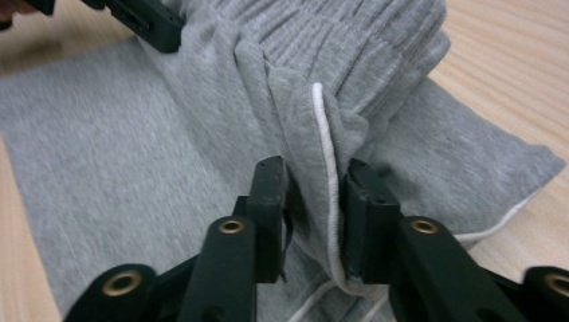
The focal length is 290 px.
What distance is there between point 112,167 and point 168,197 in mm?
41

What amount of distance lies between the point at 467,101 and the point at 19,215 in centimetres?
24.1

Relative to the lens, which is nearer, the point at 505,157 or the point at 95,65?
the point at 505,157

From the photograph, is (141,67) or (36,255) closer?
(36,255)

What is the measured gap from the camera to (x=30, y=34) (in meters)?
0.231

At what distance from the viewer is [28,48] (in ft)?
0.727

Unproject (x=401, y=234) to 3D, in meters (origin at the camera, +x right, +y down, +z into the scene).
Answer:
(0.027, 0.017, 0.067)

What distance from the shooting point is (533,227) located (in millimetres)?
117

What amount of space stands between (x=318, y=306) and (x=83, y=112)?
17.7 cm

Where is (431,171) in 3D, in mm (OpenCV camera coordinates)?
(57, 4, 113)

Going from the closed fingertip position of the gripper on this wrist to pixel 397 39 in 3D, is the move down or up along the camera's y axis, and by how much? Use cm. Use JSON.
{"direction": "up", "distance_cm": 4.7}

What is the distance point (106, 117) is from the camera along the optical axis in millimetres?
175

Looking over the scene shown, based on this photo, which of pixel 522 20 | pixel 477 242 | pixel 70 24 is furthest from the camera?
pixel 70 24

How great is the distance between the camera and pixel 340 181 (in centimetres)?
9.0

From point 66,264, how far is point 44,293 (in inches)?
0.51

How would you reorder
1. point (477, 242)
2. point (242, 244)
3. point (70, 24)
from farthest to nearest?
point (70, 24) → point (477, 242) → point (242, 244)

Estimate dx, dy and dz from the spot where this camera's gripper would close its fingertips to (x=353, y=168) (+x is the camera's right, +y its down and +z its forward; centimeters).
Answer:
(1.2, -0.4, -2.3)

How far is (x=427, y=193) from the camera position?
106mm

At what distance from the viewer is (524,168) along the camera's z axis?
0.109 meters

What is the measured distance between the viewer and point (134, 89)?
0.185 m

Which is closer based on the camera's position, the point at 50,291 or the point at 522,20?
the point at 50,291

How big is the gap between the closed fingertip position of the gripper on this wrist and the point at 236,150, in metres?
0.032

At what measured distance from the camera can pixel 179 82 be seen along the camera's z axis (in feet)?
0.535

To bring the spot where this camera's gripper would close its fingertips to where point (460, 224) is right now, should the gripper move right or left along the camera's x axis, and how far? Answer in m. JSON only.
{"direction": "right", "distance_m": 0.051}

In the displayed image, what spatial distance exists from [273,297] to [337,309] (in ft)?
0.082

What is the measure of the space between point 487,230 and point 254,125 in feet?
0.293

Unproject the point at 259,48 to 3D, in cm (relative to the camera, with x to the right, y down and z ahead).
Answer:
(-1.0, -4.4, 11.5)
